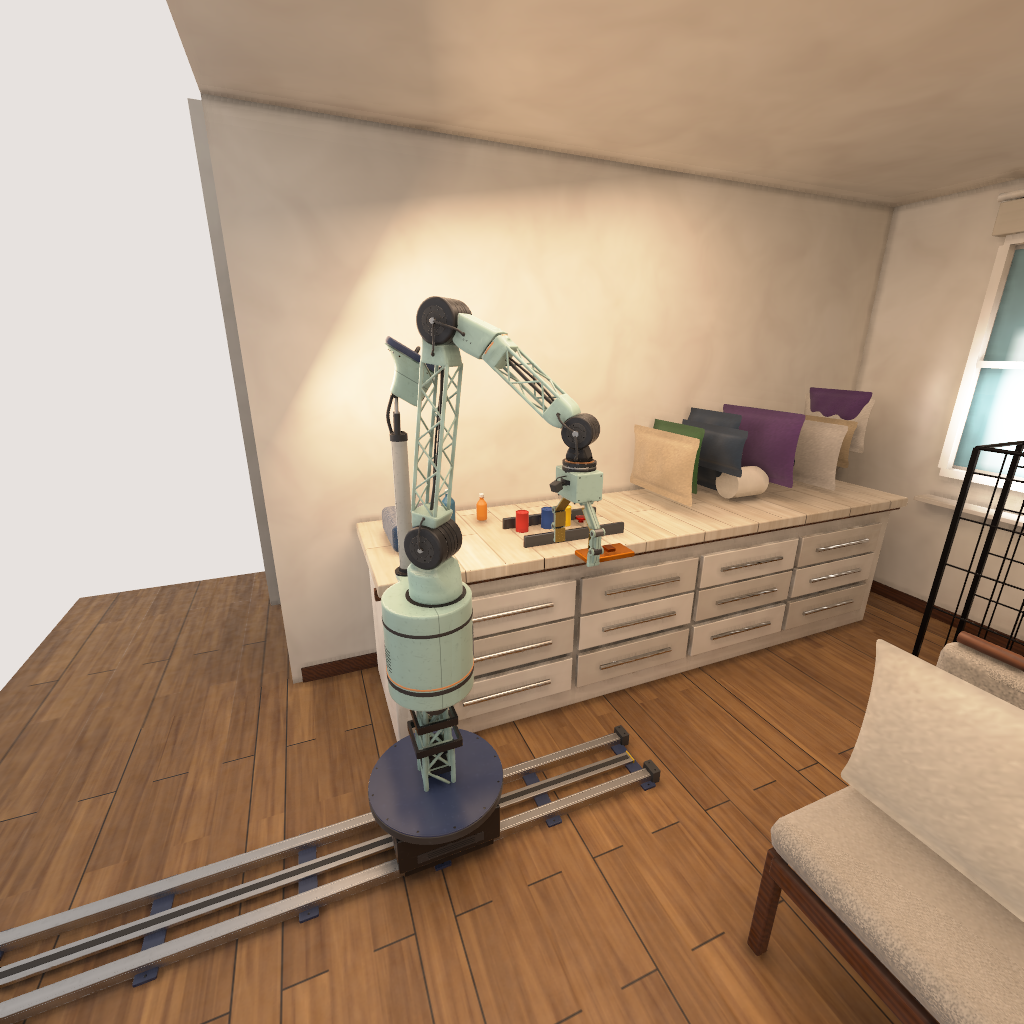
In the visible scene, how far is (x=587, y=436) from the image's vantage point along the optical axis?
4.066 ft

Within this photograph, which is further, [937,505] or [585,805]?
[937,505]

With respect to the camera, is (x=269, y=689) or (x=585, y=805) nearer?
(x=585, y=805)

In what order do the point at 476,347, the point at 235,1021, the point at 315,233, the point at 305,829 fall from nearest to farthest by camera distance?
1. the point at 476,347
2. the point at 235,1021
3. the point at 305,829
4. the point at 315,233

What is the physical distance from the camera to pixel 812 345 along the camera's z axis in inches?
137.28

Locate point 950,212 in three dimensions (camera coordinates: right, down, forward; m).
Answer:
(2.736, -1.869, 3.122)

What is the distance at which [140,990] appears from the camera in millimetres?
1443

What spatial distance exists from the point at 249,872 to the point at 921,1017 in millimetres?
1945

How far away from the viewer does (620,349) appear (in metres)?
2.921

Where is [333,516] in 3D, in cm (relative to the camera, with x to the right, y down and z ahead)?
(-91.7, 2.3, 257.0)

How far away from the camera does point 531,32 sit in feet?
5.021

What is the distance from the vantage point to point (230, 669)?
2871mm

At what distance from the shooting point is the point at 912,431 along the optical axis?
3.458 meters

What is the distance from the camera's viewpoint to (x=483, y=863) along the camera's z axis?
1.802m

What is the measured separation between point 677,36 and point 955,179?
242.2 cm

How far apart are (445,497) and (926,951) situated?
84.92 inches

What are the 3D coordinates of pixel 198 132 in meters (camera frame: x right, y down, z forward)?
(-1.685, -2.039, 2.689)

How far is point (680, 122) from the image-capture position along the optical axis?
7.014 ft

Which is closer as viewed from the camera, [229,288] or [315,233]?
[315,233]

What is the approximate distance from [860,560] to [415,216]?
323.3cm

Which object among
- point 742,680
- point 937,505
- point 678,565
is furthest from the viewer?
point 937,505

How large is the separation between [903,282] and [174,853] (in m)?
5.057

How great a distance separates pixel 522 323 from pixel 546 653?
169.9cm
